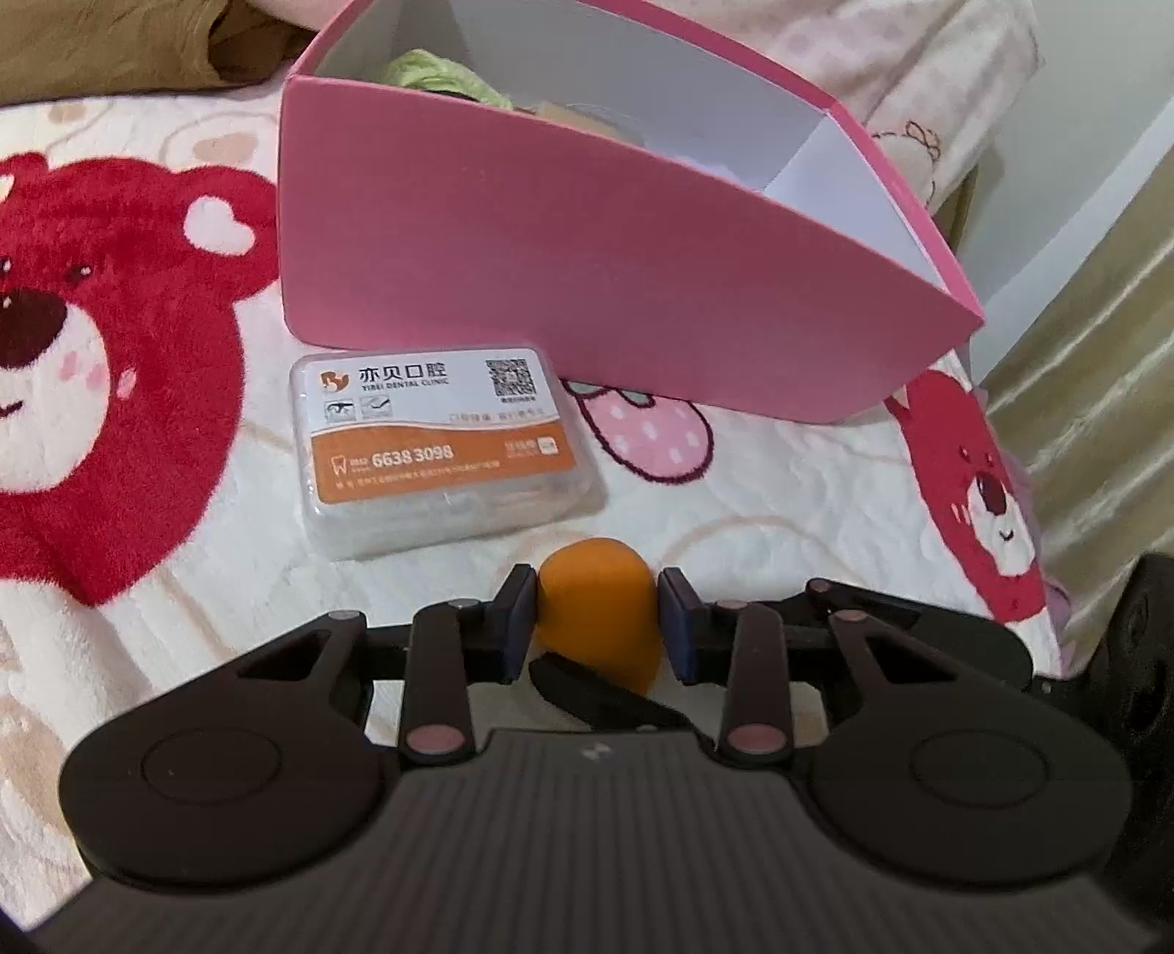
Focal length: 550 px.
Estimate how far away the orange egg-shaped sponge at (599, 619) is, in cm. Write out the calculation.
Real size ≈ 3.8 cm
Edges: (598, 673), (603, 538)
Size in the image = √((603 - 598)² + (673 - 538)²) = 135 px
Distance from the camera = focal length · real size / size in the image = 550 · 3.8 / 135 = 15.5 cm
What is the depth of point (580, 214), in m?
0.141
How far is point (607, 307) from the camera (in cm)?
17.9
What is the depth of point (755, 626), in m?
0.091
